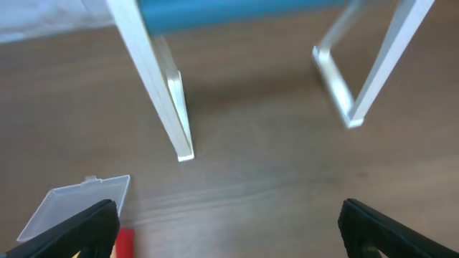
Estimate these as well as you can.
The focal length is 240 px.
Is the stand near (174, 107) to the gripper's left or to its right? Left.
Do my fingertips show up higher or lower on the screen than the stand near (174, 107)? Lower.
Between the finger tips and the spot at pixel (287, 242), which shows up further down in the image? The spot at pixel (287, 242).
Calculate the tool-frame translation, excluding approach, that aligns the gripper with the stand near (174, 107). Left: 2.7 inches, then down: 1.4 inches.
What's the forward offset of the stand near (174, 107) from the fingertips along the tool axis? 7.5 inches.
